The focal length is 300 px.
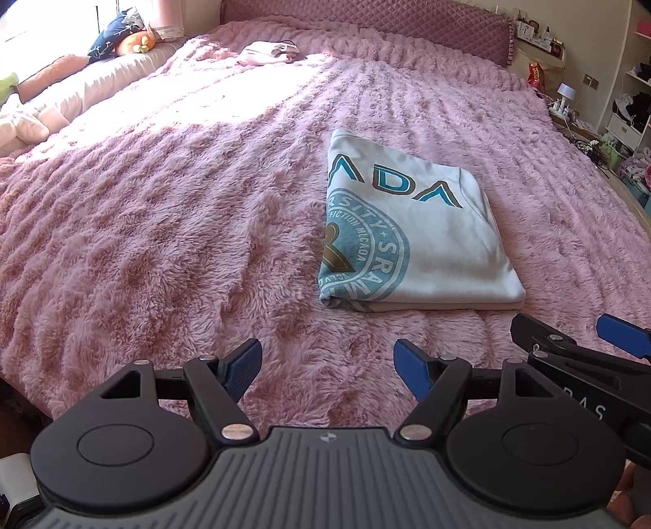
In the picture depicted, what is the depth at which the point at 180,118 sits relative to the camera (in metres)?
0.583

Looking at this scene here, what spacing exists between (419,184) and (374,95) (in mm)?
536

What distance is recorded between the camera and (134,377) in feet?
0.257

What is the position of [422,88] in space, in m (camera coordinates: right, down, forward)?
(0.361, -0.672, 0.939)

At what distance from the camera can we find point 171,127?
54.9cm

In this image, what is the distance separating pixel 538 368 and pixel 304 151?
0.476 meters

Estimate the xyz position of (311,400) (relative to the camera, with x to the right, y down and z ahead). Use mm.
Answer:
(-11, 107, 233)

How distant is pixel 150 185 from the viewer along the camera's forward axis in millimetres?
413

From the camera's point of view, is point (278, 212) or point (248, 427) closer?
point (248, 427)

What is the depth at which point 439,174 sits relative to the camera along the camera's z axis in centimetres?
44.9

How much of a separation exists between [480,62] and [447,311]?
1.764 metres

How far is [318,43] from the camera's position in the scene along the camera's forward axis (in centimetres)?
126.3

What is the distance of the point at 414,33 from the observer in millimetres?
1379

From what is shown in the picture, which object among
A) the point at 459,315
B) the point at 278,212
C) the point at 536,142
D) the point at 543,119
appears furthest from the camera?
the point at 543,119

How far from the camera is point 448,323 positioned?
288 millimetres

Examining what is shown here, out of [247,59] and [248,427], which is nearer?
[248,427]

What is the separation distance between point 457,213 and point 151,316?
0.373m

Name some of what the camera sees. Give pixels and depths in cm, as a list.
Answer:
- folded shirt (411, 240): 32.2 cm
- pink blanket (162, 211): 37.3 cm
